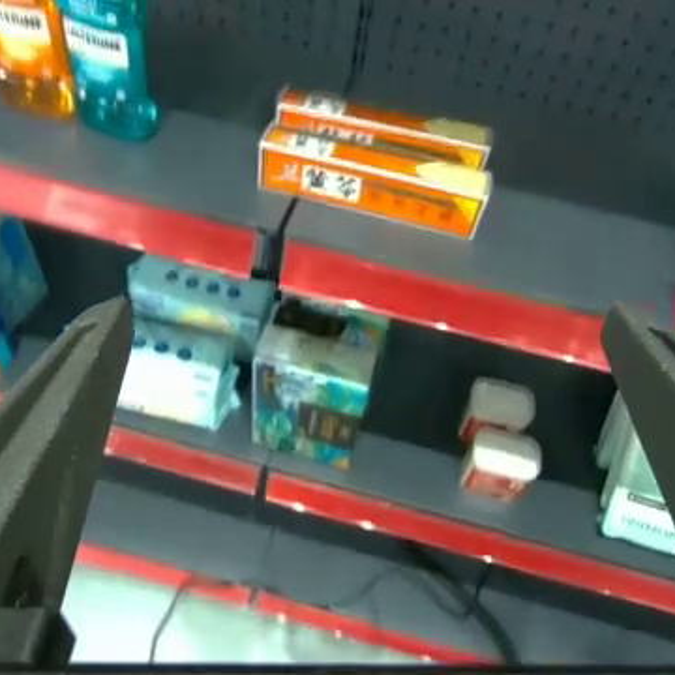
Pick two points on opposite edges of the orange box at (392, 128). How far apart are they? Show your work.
Physical span ≈ 18.4 cm
Edges: (278, 105), (489, 149)
Apparent span = √((489 - 278)² + (149 - 105)²) = 216 px
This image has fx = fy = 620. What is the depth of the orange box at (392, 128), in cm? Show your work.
Depth = focal length · physical span / apparent span = 620 · 18.4 / 216 = 52.8 cm
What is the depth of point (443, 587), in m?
1.078
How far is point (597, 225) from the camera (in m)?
0.547
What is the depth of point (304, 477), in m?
0.780
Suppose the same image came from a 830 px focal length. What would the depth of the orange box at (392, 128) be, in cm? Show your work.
Depth = focal length · physical span / apparent span = 830 · 18.4 / 216 = 70.7 cm
